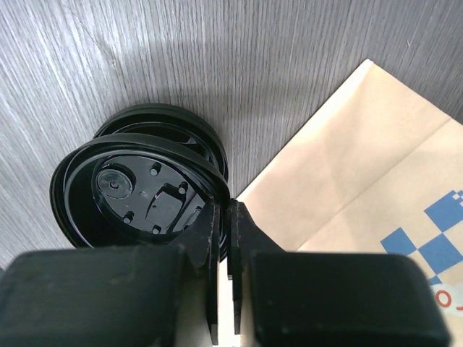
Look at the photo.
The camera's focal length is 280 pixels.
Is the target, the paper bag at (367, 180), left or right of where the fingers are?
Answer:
Right.
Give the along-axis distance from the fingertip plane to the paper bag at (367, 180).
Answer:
0.7 centimeters.
